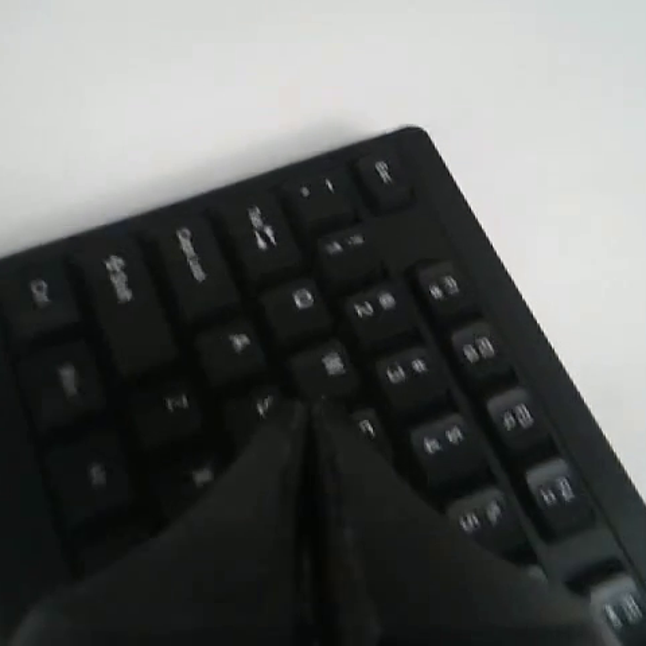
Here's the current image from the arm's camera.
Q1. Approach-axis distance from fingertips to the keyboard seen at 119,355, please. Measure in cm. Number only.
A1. 4.3

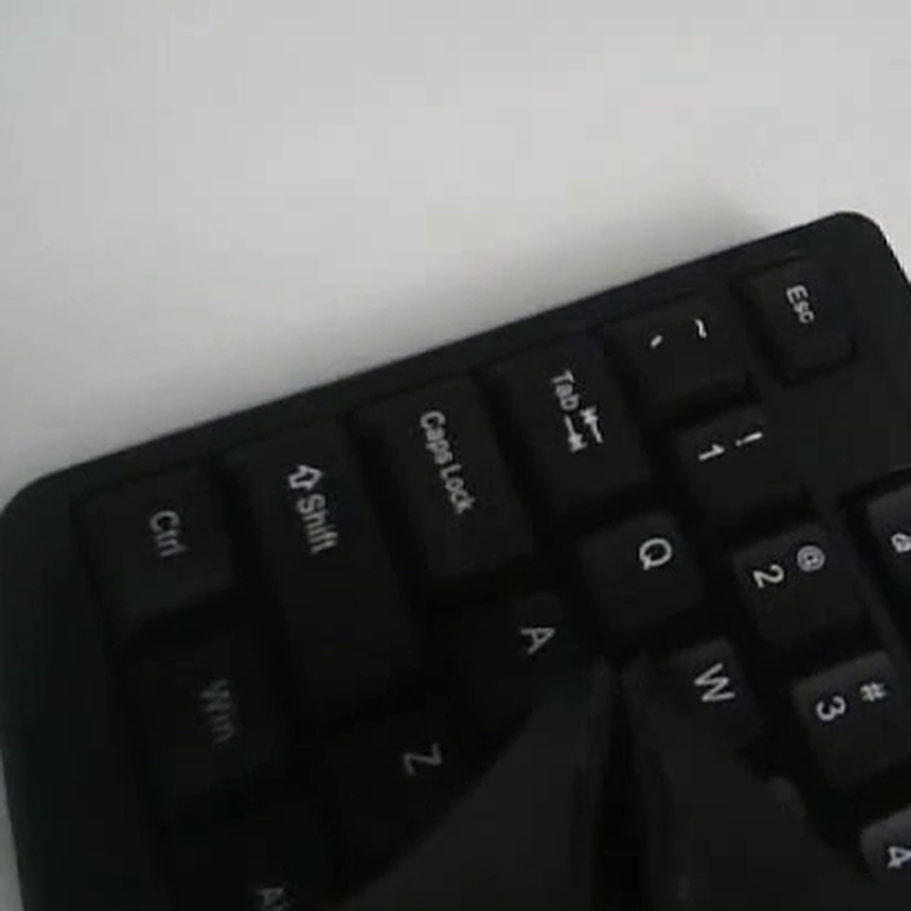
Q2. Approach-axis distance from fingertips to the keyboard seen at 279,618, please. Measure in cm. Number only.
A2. 2.8

